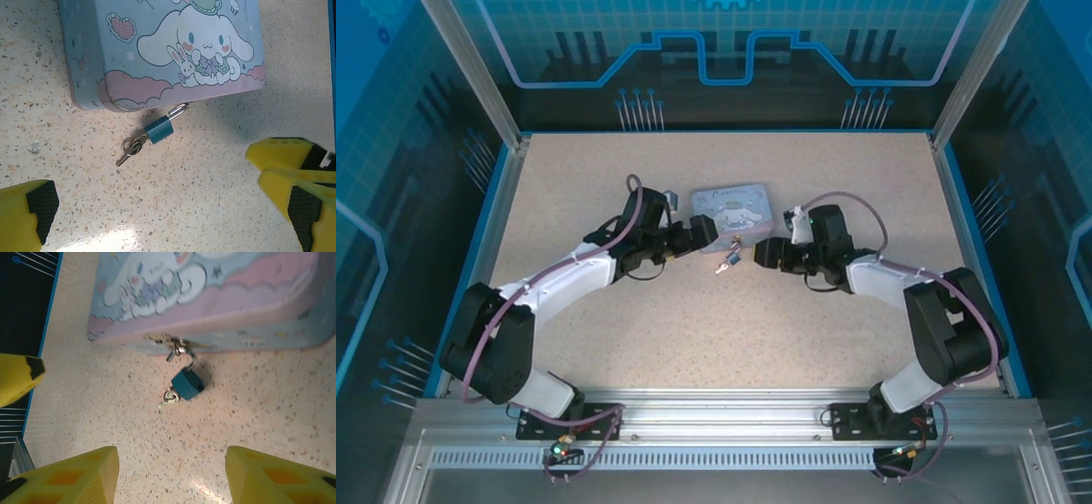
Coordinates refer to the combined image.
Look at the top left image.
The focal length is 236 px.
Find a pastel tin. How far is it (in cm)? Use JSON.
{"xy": [155, 23], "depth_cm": 15.4}
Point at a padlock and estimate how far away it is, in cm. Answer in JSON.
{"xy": [158, 129], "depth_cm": 22.3}
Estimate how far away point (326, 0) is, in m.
0.579
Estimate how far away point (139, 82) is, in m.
0.144
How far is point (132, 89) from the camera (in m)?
0.141
